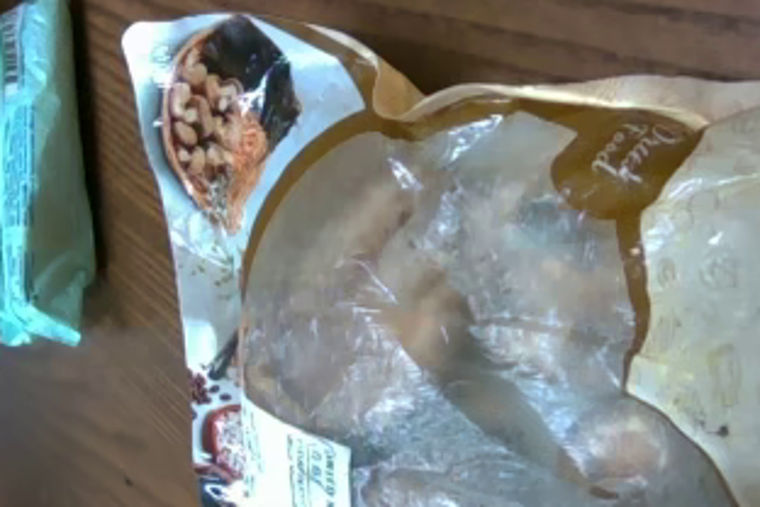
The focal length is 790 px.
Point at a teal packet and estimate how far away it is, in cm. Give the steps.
Pixel: (10, 62)
Endpoints: (8, 13), (39, 336)
Apparent size = √((39 − 8)² + (336 − 13)²) = 324 px
Physical size ≈ 11.0 cm
Depth = focal length × physical size / apparent size = 790 × 11.0 / 324 = 26.8 cm
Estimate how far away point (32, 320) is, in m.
0.27
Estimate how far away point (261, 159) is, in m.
0.17
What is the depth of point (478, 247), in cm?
15.0
